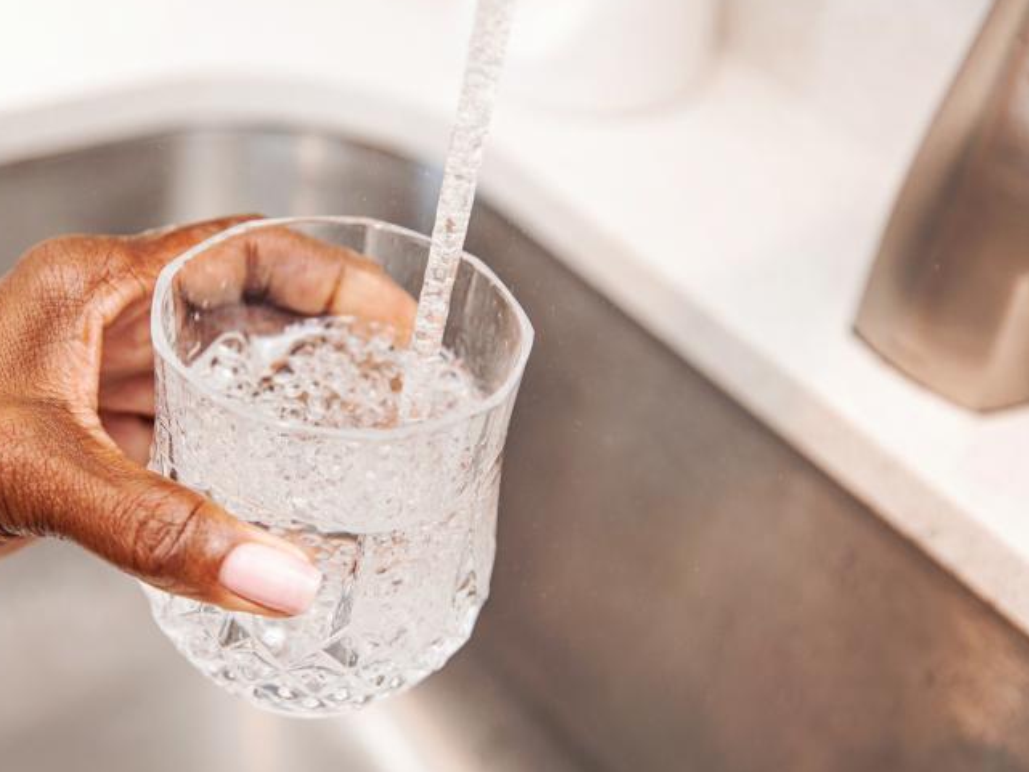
Input: How far away does the drinking glass sit from the point where this was shot (mm)? Format: JSON
Output: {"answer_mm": 436}
Input: Please give distance of the drinking glass located at (x=328, y=472) from the point at (x=336, y=254). I need it in mm. Format: JSON
Output: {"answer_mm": 69}
Input: Guess how far the point at (x=336, y=254) is from the lens. I need it in mm. Format: JSON
Output: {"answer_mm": 486}
Input: i need the depth for the point at (x=620, y=631)
I need it in mm. Format: JSON
Output: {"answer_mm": 611}
Input: How far does the point at (x=885, y=771) lie from the point of view of this shot (mm)? Format: JSON
Output: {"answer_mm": 581}
